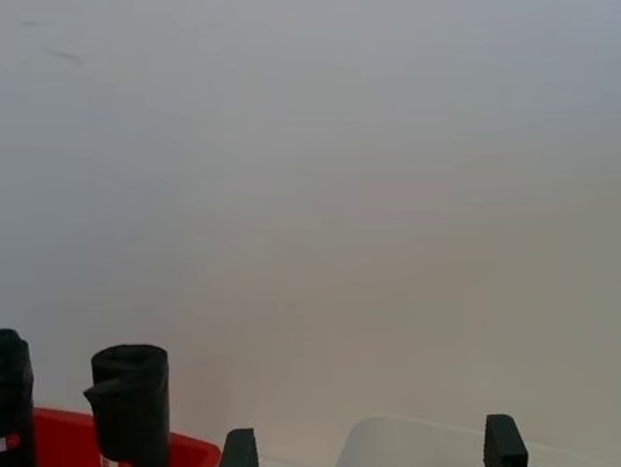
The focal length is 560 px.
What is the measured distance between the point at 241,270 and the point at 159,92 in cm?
16.4

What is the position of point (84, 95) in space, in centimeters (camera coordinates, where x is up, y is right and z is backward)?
(11.8, -19.3, -50.4)

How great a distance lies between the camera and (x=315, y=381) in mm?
506

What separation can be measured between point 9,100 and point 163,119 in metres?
0.150

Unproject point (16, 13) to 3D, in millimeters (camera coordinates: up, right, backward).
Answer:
(185, -248, -504)

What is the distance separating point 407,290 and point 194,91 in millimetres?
241

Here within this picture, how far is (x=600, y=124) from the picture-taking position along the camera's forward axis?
15.51 inches

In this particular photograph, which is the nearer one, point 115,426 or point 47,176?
point 115,426

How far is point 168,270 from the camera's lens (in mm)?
521

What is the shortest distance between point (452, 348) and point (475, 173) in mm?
149

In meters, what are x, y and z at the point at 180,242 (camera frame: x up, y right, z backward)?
(-0.008, -0.115, -0.511)

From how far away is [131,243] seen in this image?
0.525m

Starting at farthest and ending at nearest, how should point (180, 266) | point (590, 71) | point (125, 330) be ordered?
point (125, 330) → point (180, 266) → point (590, 71)

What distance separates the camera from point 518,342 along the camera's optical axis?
446mm

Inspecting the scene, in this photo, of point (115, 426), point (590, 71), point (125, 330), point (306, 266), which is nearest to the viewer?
point (115, 426)

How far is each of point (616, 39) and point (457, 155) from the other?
135 millimetres

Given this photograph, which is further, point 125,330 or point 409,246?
point 125,330

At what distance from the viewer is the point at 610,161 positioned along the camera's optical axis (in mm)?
397

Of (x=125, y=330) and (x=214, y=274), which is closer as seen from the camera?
(x=214, y=274)

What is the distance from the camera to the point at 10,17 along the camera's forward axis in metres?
0.506

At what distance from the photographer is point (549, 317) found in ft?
1.424

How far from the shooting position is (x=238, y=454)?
15.5 cm

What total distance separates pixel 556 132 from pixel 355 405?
28.8 cm
